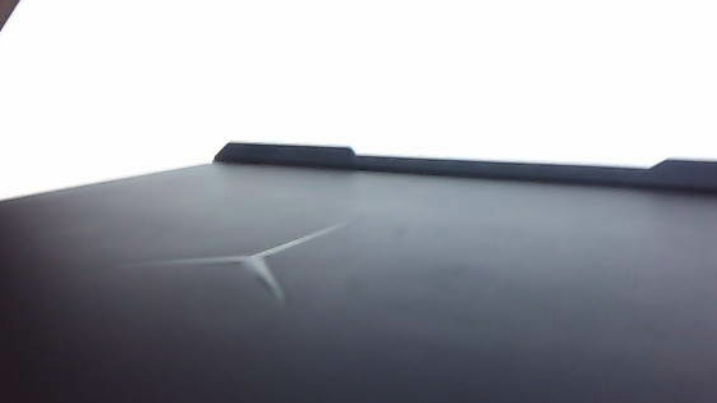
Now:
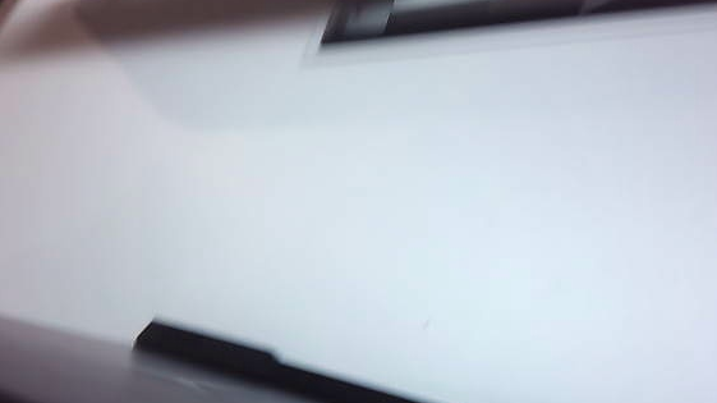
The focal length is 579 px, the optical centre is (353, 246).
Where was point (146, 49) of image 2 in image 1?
out of view
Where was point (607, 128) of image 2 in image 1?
out of view
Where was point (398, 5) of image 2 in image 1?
out of view
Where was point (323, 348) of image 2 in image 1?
[400, 150]
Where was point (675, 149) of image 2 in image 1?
out of view
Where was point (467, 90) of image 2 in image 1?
out of view
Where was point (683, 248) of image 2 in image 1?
out of view
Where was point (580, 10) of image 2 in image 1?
out of view
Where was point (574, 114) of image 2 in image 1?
out of view
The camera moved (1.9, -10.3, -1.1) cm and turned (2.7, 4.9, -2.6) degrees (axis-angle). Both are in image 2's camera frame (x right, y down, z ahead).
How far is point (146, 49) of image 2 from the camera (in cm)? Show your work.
In image 1: out of view, so can't triangulate
Depth by eye ≈ 62.7 cm
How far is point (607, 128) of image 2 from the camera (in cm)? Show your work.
In image 1: out of view, so can't triangulate
Depth by eye ≈ 36.6 cm
